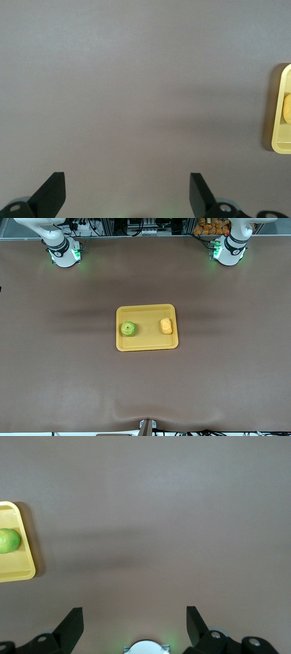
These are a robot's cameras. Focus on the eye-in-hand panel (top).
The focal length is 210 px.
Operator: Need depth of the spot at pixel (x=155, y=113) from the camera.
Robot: 63.3 centimeters.
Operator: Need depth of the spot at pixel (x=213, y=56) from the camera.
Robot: 58.9 centimeters.
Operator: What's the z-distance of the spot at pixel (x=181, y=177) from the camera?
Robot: 67.9 centimeters.
